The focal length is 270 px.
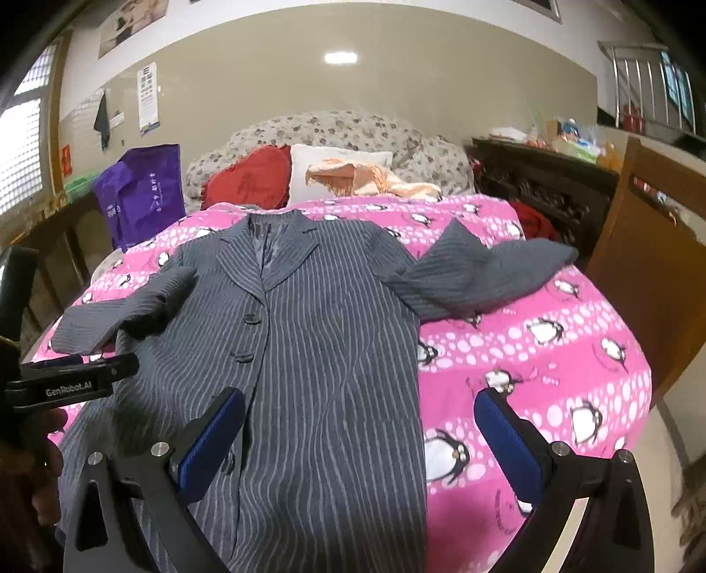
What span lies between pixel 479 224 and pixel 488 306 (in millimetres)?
316

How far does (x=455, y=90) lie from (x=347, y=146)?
2.599 ft

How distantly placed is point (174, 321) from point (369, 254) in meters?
0.318

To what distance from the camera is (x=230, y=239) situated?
0.467 metres

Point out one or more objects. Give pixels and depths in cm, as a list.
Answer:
- dark wooden dresser (543, 185): 74.6 cm
- floral headboard (353, 128): 97.2 cm
- purple shopping bag (141, 194): 61.5 cm
- bed (552, 353): 27.2 cm

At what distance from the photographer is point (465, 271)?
1.185 ft

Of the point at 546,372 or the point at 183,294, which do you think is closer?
the point at 546,372

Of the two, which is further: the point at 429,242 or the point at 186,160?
the point at 186,160

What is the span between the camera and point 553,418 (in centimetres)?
21.8

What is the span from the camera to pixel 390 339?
12.50 inches

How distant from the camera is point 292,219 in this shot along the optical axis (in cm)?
49.7

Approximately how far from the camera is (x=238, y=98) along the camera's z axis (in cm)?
101.4

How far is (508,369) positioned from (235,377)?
0.303 m

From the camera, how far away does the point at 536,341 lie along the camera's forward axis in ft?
0.968

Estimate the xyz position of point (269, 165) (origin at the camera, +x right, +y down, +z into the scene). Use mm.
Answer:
(-345, -588, 942)

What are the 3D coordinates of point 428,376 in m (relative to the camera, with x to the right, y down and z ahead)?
(0.080, 0.072, 0.289)

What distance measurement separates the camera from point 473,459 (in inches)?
8.08

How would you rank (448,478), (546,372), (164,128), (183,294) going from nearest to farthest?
1. (448,478)
2. (546,372)
3. (183,294)
4. (164,128)
